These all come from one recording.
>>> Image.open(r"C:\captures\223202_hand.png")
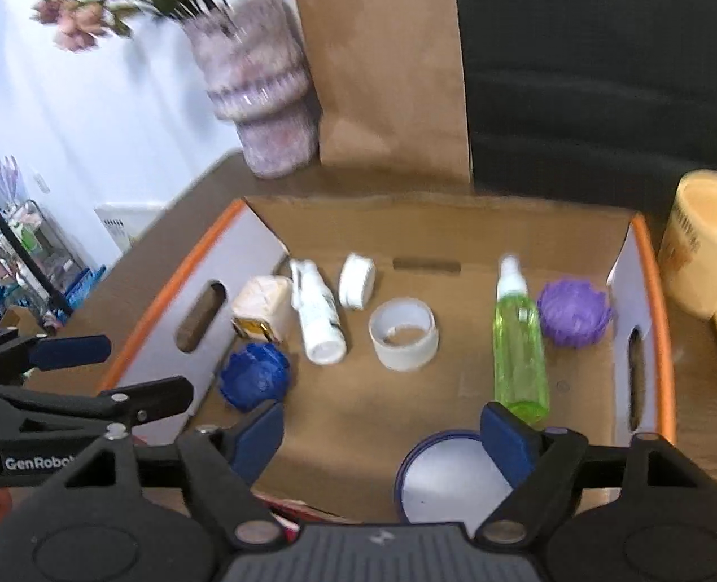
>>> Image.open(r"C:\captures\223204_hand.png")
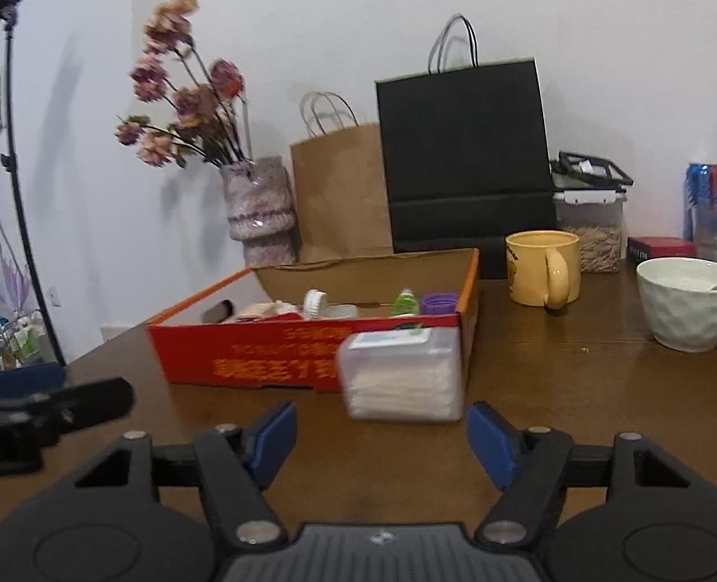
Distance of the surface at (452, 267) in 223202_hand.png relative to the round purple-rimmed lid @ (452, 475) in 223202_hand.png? 173 mm.
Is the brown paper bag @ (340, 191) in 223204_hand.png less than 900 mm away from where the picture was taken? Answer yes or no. Yes.
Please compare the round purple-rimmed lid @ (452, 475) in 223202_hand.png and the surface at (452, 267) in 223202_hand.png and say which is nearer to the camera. The round purple-rimmed lid @ (452, 475) in 223202_hand.png.
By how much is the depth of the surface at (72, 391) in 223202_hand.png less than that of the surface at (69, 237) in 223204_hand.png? 916 mm.
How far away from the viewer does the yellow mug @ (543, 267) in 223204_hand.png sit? 450 mm.
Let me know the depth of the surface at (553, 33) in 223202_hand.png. 270 mm.
